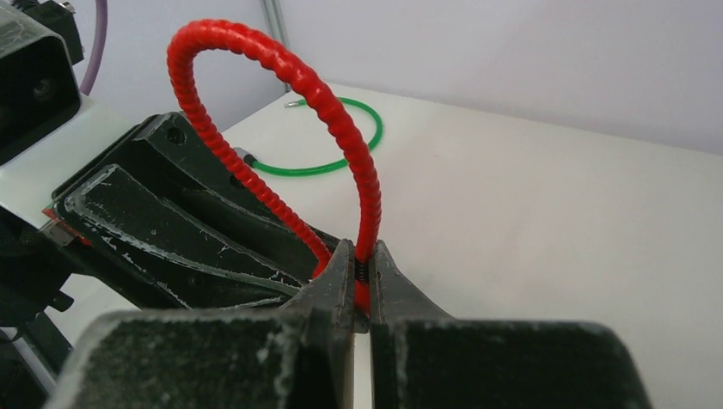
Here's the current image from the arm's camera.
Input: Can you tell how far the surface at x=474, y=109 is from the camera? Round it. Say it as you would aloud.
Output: Seventy-four centimetres.
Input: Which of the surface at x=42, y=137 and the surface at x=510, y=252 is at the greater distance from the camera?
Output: The surface at x=510, y=252.
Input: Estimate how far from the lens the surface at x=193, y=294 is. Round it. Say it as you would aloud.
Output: Sixteen centimetres.
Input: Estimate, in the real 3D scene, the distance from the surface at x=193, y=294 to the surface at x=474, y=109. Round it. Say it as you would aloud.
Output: Sixty-nine centimetres.
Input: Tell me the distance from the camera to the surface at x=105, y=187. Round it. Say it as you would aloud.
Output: Thirteen centimetres.
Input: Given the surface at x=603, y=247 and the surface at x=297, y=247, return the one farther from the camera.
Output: The surface at x=603, y=247.
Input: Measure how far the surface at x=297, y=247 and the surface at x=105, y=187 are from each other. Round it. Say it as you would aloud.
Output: Eight centimetres.
